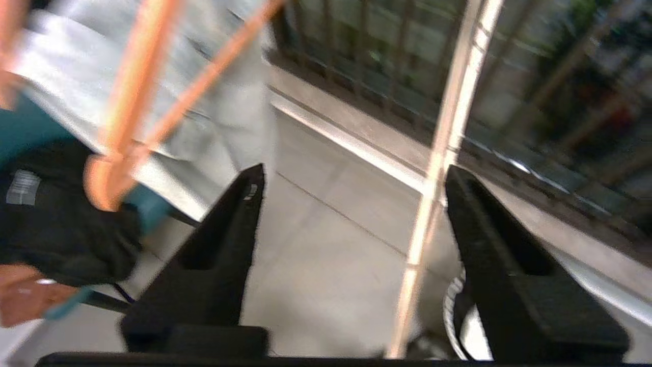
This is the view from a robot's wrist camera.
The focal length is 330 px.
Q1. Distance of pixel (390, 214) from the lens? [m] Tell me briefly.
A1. Pixel (390, 214) has a depth from the camera of 1.431 m.

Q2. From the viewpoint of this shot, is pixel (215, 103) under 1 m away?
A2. yep

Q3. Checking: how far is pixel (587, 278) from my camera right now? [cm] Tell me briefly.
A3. Along the camera's viewing axis, pixel (587, 278) is 115.5 cm out.

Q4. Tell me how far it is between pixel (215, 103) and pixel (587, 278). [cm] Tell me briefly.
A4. From pixel (215, 103) to pixel (587, 278) it is 133.2 cm.

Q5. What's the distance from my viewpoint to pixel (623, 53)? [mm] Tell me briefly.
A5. The estimated depth of pixel (623, 53) from the camera is 622 mm.

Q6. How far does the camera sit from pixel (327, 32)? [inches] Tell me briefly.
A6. The estimated depth of pixel (327, 32) from the camera is 43.6 in.

